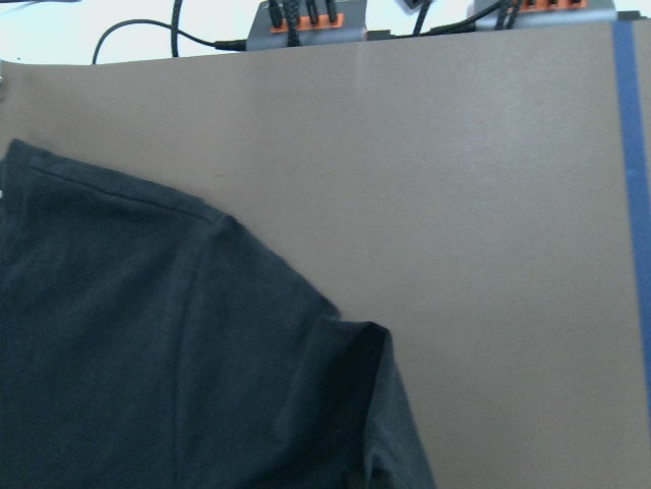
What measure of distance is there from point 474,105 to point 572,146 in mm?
53

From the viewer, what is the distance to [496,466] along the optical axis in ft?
0.690

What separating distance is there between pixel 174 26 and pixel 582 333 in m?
0.309

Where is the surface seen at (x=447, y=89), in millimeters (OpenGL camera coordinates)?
(66, 84, -257)

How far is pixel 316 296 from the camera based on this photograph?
244 millimetres

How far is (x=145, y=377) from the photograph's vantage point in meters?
0.247

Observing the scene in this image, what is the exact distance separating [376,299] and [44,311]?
0.634 feet

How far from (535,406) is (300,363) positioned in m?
0.111

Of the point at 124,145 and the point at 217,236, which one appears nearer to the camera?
the point at 217,236

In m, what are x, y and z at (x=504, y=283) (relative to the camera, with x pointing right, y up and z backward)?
(0.086, -0.020, -0.228)

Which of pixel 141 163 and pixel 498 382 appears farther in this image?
pixel 141 163

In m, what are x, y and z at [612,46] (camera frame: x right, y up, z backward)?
(0.150, 0.103, -0.245)

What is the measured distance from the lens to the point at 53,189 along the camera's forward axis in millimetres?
280

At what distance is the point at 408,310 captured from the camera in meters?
0.234

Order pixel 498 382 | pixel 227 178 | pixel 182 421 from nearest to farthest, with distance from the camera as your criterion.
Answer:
pixel 498 382 < pixel 182 421 < pixel 227 178

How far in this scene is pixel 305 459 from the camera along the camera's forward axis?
0.723ft

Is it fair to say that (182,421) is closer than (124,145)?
Yes

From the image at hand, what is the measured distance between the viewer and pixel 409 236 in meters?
0.242

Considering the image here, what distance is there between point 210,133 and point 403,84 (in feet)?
0.380

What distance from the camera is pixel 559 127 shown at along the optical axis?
0.790ft

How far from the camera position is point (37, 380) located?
263 millimetres

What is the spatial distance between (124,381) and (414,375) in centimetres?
15.1

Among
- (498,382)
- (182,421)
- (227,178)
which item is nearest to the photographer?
(498,382)
